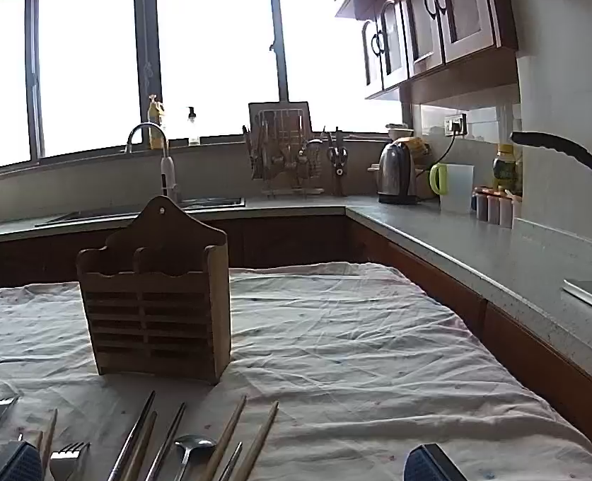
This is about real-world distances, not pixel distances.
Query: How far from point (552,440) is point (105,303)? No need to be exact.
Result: 0.4 m
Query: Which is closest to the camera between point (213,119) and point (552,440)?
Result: Point (552,440)
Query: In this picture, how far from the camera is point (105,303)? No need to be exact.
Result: 0.4 m
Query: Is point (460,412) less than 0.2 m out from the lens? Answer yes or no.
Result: No
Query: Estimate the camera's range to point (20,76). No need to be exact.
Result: 2.1 m
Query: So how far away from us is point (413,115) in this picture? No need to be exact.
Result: 2.5 m
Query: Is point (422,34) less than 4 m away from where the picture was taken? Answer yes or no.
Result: Yes
